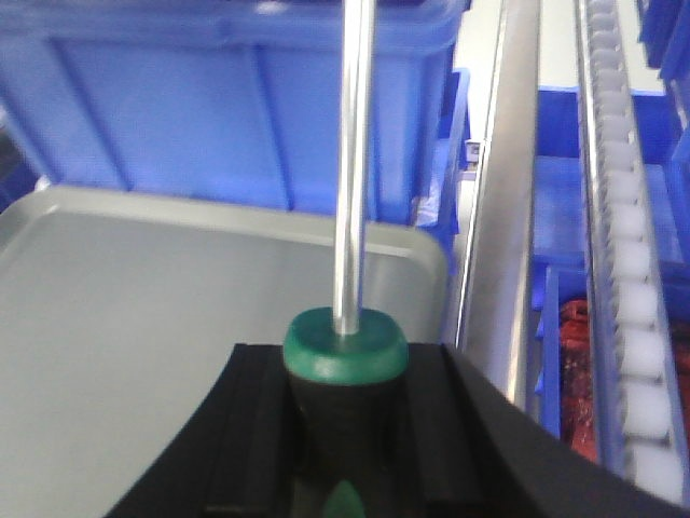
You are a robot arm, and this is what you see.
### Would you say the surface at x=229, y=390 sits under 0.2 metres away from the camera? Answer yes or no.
yes

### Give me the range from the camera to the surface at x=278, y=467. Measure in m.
~0.083 metres

